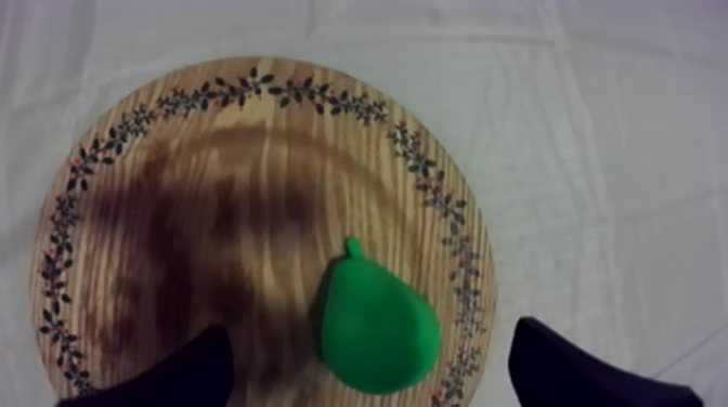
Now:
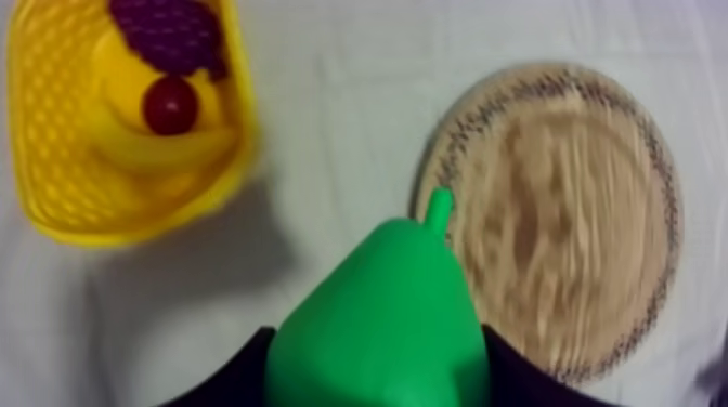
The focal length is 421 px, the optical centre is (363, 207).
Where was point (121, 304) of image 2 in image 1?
out of view
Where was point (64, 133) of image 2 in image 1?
out of view
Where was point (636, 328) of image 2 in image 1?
out of view
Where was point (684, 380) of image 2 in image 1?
out of view
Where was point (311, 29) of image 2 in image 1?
out of view
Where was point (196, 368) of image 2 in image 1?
out of view
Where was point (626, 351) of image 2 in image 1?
out of view
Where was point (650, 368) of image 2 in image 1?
out of view
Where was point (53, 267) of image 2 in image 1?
out of view
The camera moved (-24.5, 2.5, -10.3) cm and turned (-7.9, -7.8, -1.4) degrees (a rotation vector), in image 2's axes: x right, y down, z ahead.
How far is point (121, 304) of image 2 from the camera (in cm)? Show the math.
In image 1: out of view, so can't triangulate
Estimated depth: about 34.8 cm
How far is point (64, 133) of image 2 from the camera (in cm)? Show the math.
In image 1: out of view, so can't triangulate
Estimated depth: about 27.4 cm
